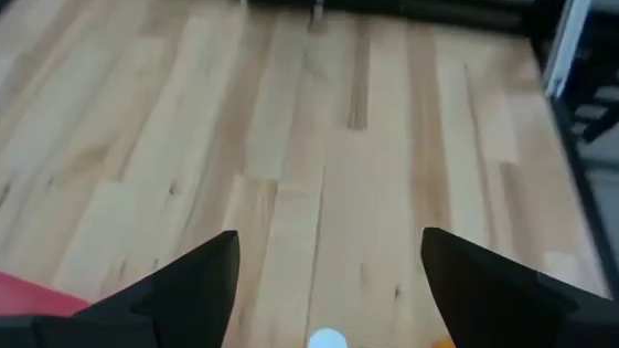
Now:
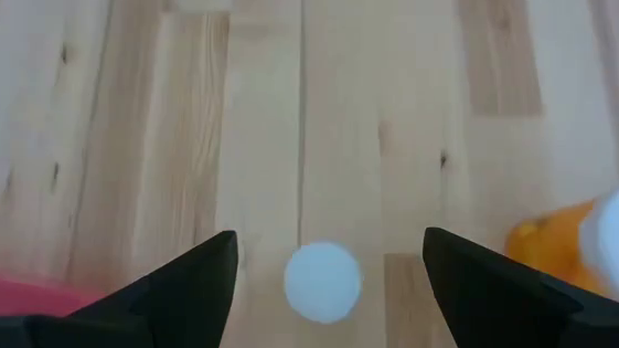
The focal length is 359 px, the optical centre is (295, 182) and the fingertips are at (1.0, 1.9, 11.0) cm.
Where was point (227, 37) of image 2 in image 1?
[275, 198]
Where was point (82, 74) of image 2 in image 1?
[181, 205]
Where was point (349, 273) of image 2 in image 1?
[343, 347]
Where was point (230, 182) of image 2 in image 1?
[268, 287]
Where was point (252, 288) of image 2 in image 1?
out of view
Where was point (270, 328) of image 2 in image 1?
out of view
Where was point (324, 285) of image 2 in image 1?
out of view
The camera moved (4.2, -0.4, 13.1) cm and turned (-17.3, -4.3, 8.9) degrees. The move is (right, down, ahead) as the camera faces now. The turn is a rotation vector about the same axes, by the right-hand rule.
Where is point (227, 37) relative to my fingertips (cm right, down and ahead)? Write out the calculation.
In image 1: (275, 198)
Lens distortion: small
Without the rotation = (275, 198) rotated by (17.3, 4.3, -8.9) degrees = (296, 89)
Disparity in x = 296 - 227 = 69 px
Pixels from centre = 296 - 295 = 1 px
Depth = (focal length * move right - pixels from centre * move ahead) / disparity = (359 * 4.2 - 1 * 13.1) / 69 = (1507.8 - 13.1) / 69 = 1494.7 / 69 = 21.7 cm
Right of the camera = (x - centre x) * depth / focal length = (227 - 295) * 21.7 / 359 = -4.1 cm
Down from the camera = (y - centre y) * depth / focal length = (37 - 182) * 21.7 / 359 = -8.8 cm
Offset = (right, down, depth) - fingertips = (-4.1, -8.8, 21.7) - (1.0, 1.9, 11.0) = (-5.1, -10.7, 10.7) cm
Between the fingers? no
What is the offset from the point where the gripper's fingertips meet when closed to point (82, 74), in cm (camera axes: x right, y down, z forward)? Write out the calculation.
In image 1: (181, 205)
Lens distortion: small
Without the rotation = (181, 205) rotated by (17.3, 4.3, -8.9) degrees = (205, 112)
Disparity in x = 205 - 82 = 123 px
Pixels from centre = 205 - 295 = -90 px
Depth = (focal length * move right - pixels from centre * move ahead) / disparity = (359 * 4.2 - (-90) * 13.1) / 123 = (1507.8 - (-1179)) / 123 = 2686.8 / 123 = 21.8 cm
Right of the camera: about -13.1 cm
Down from the camera: about -6.7 cm
Offset = (right, down, depth) - fingertips = (-13.1, -6.7, 21.8) - (1.0, 1.9, 11.0) = (-14.1, -8.6, 10.8) cm
Between the fingers? no
